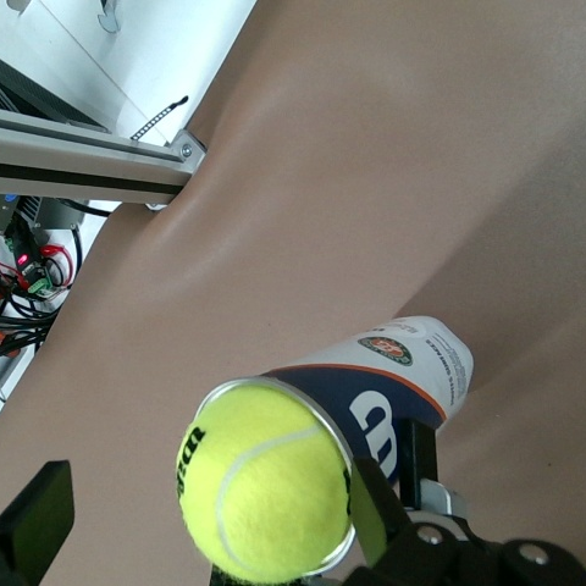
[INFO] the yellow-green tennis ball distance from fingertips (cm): 2.0
